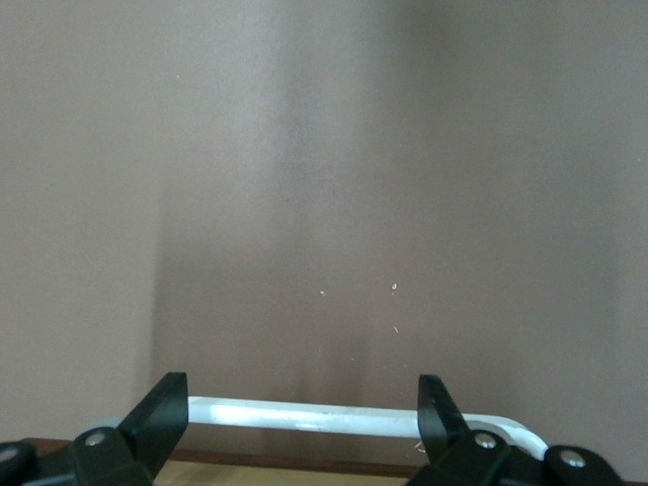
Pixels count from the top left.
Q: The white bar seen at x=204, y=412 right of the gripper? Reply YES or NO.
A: NO.
